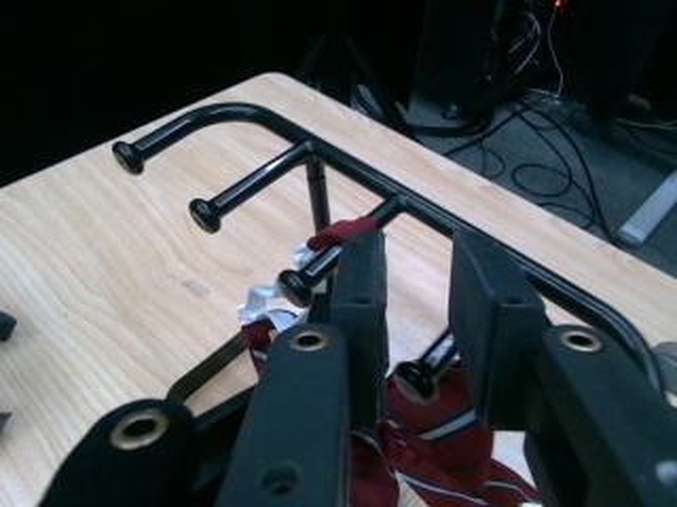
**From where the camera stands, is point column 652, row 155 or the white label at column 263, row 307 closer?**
the white label at column 263, row 307

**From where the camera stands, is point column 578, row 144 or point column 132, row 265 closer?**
point column 132, row 265

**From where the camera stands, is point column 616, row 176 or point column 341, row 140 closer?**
point column 341, row 140

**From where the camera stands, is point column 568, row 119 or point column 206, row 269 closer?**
point column 206, row 269

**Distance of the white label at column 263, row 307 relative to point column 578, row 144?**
1668mm

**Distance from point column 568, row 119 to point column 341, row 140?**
1518mm

